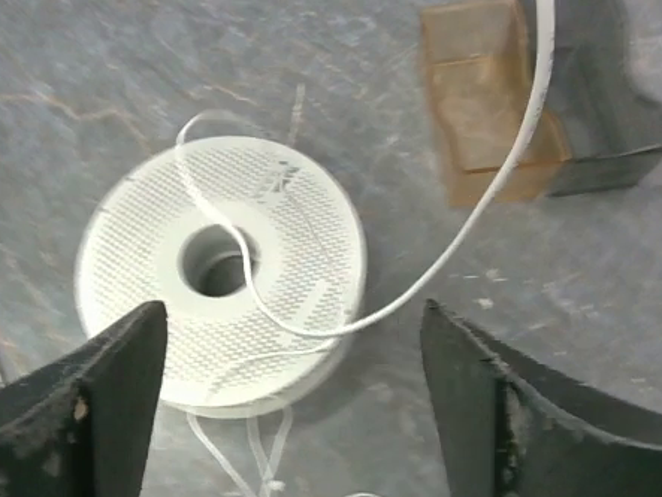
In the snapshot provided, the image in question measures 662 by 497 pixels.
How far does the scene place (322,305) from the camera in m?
0.385

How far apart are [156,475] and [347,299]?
7.39 inches

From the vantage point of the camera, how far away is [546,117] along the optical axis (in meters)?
0.453

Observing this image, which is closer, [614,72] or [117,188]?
[117,188]

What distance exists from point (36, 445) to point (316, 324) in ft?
1.014

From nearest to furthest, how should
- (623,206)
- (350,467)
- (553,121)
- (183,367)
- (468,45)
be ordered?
(183,367) → (350,467) → (553,121) → (623,206) → (468,45)

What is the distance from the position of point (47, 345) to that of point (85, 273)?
9.5 centimetres

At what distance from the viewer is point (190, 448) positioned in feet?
1.365

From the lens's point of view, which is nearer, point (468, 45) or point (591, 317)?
point (591, 317)

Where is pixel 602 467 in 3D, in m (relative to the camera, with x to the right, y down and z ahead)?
(0.029, 0.023, 0.063)

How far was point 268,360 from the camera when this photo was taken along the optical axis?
0.371 metres

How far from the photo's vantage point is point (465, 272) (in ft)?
1.519

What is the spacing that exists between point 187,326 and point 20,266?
194 mm

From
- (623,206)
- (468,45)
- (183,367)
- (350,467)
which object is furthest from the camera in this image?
(468,45)

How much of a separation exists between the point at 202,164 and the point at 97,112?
0.173 metres

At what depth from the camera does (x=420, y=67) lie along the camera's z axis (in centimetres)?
53.6

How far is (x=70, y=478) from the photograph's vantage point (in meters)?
0.084

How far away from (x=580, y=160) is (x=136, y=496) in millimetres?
398

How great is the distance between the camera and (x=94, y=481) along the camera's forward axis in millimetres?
94

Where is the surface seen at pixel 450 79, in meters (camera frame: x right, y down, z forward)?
(0.108, -0.153, 0.533)

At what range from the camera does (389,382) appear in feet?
1.414

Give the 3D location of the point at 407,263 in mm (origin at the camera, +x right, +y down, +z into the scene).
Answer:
(60, 12, 467)

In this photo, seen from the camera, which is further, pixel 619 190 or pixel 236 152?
pixel 619 190
